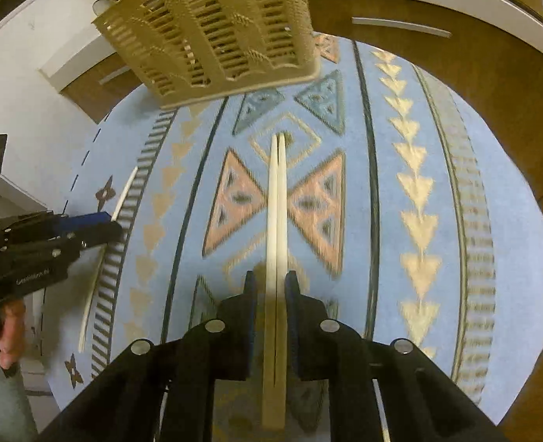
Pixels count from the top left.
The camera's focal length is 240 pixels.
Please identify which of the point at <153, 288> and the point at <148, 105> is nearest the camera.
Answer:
the point at <153, 288>
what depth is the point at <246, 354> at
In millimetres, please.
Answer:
68 millimetres
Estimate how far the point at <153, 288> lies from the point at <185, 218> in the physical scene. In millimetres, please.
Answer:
59 millimetres
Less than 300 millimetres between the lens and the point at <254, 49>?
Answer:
yes
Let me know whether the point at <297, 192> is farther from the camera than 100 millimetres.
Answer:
yes
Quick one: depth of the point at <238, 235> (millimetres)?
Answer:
158 millimetres
